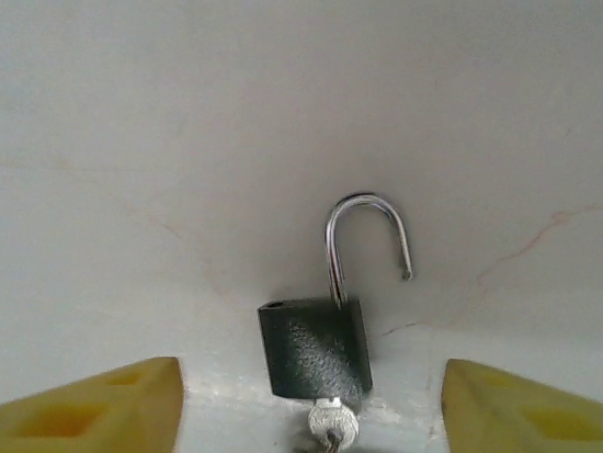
What distance separates the spot at pixel (328,353) from the camera?
12.2 cm.
Please report the distance between the lens and the spot at pixel (97,427).
6.5 cm.
Range to the spot at pixel (128,187)?
14.5 cm.
Identify whichever of the spot at pixel (401,98) and the spot at pixel (30,357) lies farther from the camera.
The spot at pixel (30,357).
